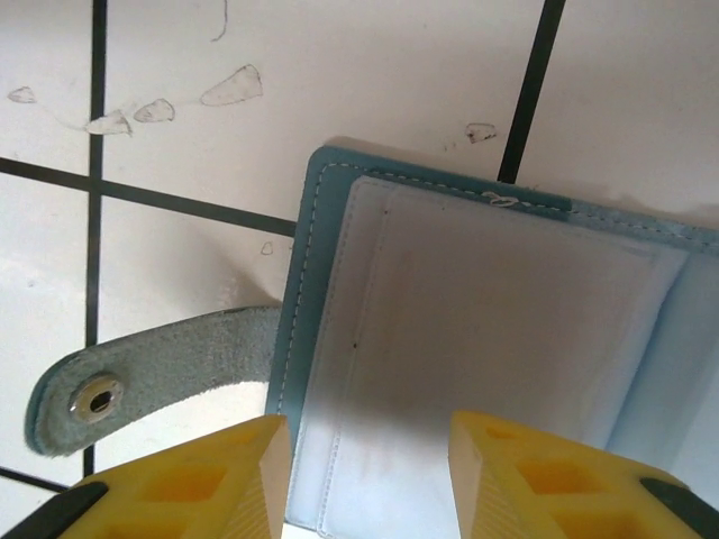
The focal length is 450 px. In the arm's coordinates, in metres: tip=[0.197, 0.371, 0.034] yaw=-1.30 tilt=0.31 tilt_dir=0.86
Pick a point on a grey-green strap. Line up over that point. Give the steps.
Grey-green strap: at (108, 384)
Where the gripper would land: (379, 402)
Error right in the image ≈ -0.046 m
Error up in the image ≈ 0.017 m
Image right, in the arm's axes = (cos(yaw), sin(yaw)) = (cos(-1.30), sin(-1.30)) = (0.267, -0.964)
Image up, in the arm's axes = (-sin(yaw), cos(yaw)) = (0.964, 0.267)
Move = error right × image right + error up × image up = -0.046 × (0.267, -0.964) + 0.017 × (0.964, 0.267) = (0.004, 0.049) m
Target = tip + move = (0.197, 0.371) + (0.004, 0.049) = (0.201, 0.420) m
Length of the move = √(0.004² + 0.049²) = 0.049 m
Lined up already (within 0.02 m)? 0.049 ≥ 0.02, so no
